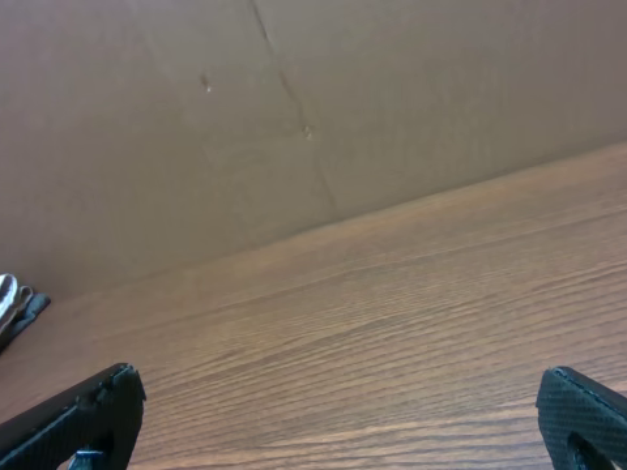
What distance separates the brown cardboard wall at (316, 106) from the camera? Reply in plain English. That's 22.6in.
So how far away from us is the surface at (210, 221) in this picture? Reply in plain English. I'd estimate 26.5in.
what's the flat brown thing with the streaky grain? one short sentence It's a wood-grain tabletop or similar flat work surface.
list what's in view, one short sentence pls There's a wood-grain surface, a plain brownish-grey wall with a few marks, two black gripper fingers, and a partly visible black and silvery item.
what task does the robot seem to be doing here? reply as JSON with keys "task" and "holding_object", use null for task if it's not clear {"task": null, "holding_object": false}
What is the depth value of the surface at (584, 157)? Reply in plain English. Roughly 21.3in.
